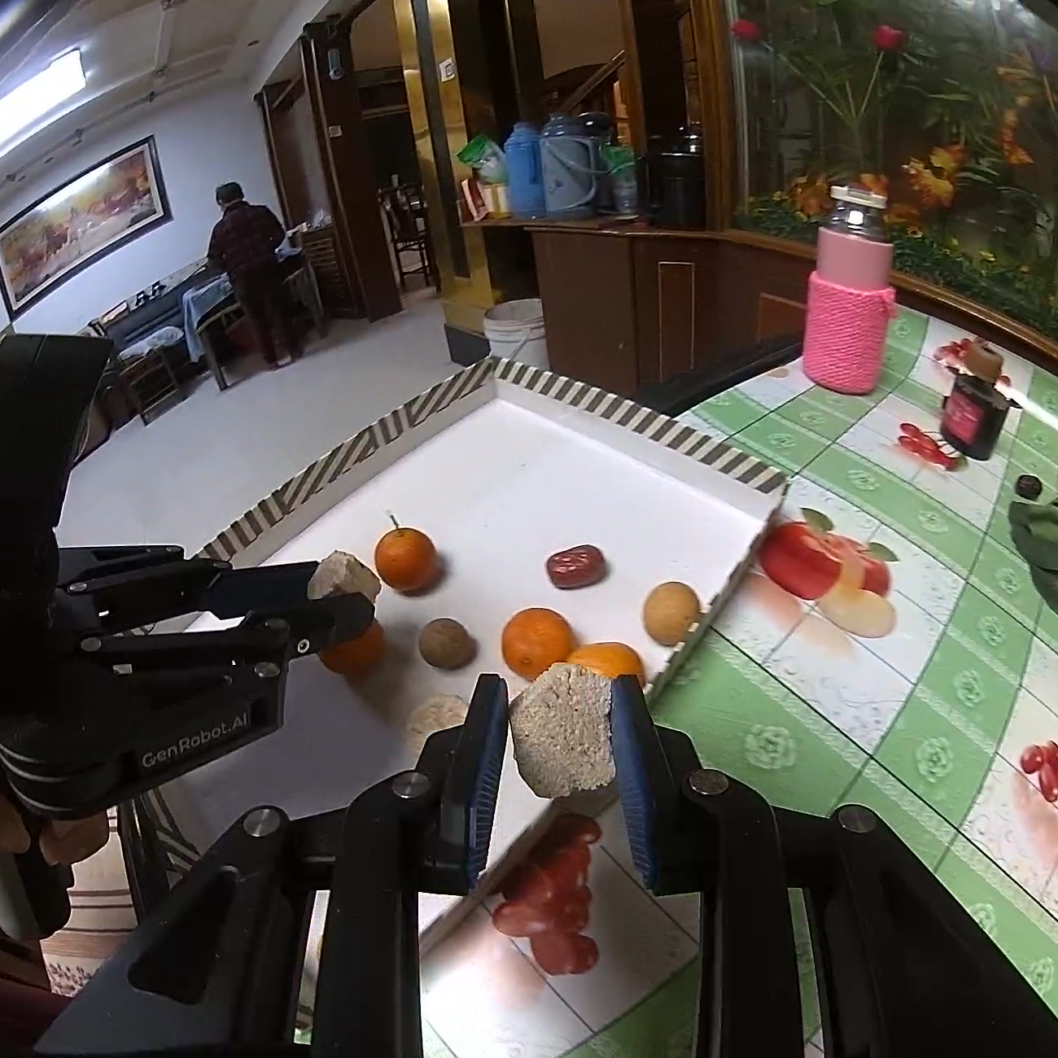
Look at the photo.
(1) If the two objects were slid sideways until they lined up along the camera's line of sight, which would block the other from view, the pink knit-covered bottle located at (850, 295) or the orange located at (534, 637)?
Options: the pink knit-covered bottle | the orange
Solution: the orange
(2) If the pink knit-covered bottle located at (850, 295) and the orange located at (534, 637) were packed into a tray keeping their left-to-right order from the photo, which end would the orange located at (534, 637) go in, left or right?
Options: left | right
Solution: left
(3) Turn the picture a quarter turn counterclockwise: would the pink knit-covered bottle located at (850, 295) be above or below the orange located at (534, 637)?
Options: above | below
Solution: above
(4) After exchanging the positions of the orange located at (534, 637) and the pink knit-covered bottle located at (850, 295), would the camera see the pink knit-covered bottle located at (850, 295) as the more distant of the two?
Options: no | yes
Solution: no
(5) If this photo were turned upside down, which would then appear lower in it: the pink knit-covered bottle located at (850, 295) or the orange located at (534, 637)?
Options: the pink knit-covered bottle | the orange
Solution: the pink knit-covered bottle
